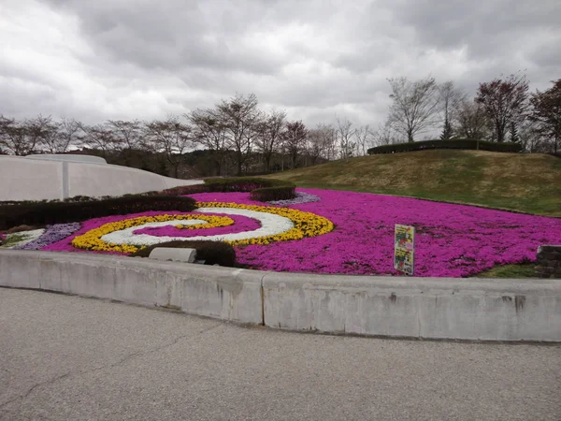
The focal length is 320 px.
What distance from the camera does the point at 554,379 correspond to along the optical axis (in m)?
2.45

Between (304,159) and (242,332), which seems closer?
(242,332)

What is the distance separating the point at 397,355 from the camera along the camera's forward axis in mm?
2877

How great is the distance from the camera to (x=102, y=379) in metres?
2.58

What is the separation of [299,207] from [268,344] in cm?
1003

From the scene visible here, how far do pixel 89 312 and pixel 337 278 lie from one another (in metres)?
3.20

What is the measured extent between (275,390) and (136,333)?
1.87 meters

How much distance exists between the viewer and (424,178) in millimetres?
29047

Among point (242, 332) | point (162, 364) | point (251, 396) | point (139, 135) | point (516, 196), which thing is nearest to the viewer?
point (251, 396)

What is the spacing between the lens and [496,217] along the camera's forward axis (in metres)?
10.8

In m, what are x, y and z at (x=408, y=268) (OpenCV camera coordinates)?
(1.78, 0.81, 4.39)

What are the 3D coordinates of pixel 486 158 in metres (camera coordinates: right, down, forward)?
(20.71, -5.21, 31.67)

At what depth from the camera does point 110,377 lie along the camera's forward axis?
261 centimetres

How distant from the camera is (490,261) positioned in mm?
5566

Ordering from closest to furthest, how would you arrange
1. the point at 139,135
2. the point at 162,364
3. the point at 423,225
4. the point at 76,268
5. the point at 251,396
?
the point at 251,396
the point at 162,364
the point at 76,268
the point at 423,225
the point at 139,135

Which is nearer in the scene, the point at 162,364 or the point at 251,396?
the point at 251,396

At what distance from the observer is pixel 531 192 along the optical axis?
21.5 metres

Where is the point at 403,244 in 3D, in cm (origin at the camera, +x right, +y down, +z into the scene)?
(174, 48, 446)

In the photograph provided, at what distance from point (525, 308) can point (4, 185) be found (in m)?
17.8

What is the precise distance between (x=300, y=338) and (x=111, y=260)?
3.04m

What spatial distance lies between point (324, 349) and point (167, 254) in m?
2.98

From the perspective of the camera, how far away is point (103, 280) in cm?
457

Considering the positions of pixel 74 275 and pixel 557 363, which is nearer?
pixel 557 363
